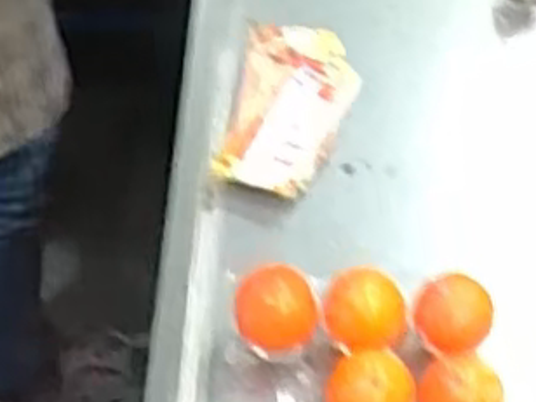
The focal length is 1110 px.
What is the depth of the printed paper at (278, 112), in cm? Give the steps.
Edge pixels: (314, 27), (267, 193)
Physical size: about 10.9 cm
Size in the image = sqrt((314 - 267)^2 + (193 - 27)^2) = 173 px
Distance from the camera = focal length * physical size / size in the image = 1110 * 10.9 / 173 = 69.9 cm
